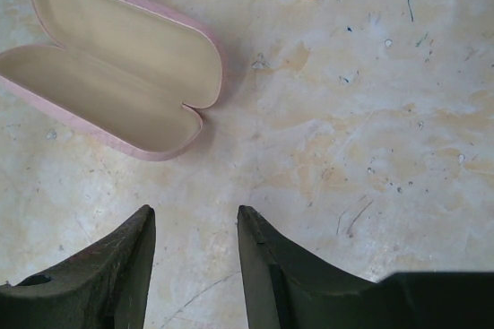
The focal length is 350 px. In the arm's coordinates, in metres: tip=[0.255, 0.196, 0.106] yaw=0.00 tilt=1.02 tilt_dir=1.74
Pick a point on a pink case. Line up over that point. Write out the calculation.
Pink case: pixel (130, 71)
Going straight down, the gripper lands at: (234, 210)
Gap right in the image ≈ -0.080 m
Gap up in the image ≈ 0.105 m
Image right, in the arm's axes = (cos(yaw), sin(yaw)) = (cos(0.00), sin(0.00)) = (1.000, 0.000)
Image up, in the arm's axes = (-sin(yaw), cos(yaw)) = (0.000, 1.000)
Move = gap right × image right + gap up × image up = -0.080 × (1.000, 0.000) + 0.105 × (0.000, 1.000) = (-0.080, 0.105) m
Target = tip + move = (0.255, 0.196) + (-0.080, 0.105) = (0.175, 0.301) m
Length of the move = √((-0.080)² + 0.105²) = 0.132 m
Lined up already (within 0.02 m)? 0.132 ≥ 0.02, so no
